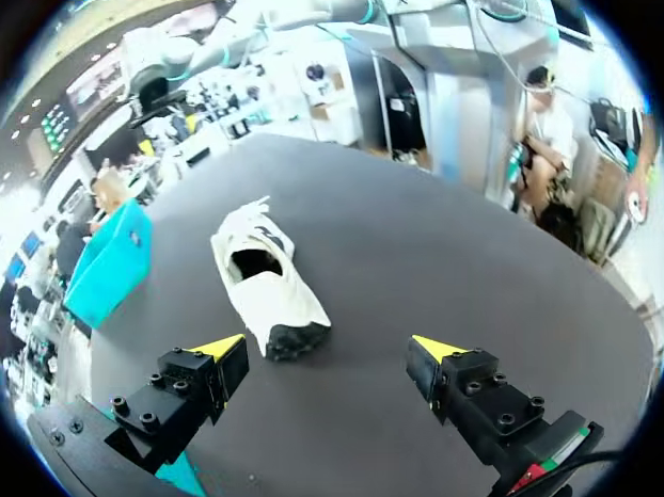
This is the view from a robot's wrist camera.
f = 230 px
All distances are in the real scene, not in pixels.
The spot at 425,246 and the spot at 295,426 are 29.1 cm apart.
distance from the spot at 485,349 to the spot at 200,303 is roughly 42.4 cm
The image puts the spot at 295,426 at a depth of 18.4 cm.
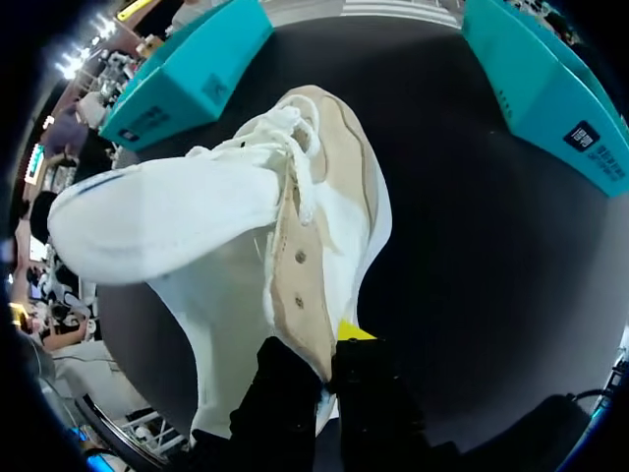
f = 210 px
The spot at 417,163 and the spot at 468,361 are 20.5 cm apart.
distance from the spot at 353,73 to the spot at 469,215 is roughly 23.0 cm
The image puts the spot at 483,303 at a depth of 15.0 cm.
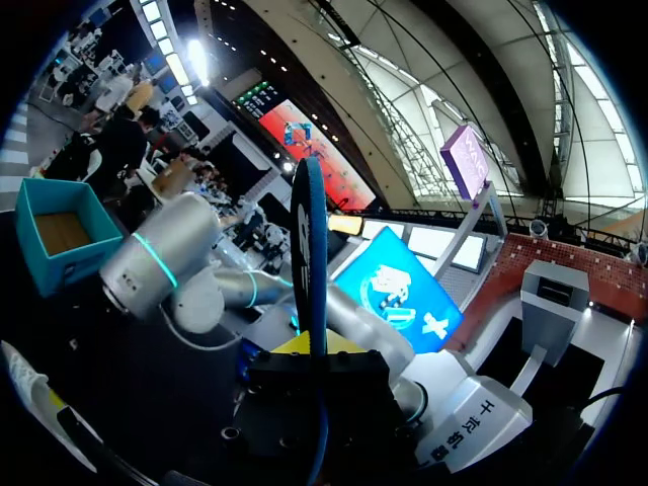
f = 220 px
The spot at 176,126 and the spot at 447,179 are 714.4 cm apart.
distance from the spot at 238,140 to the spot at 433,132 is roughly 603.2 cm
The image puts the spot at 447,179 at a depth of 498.8 cm.
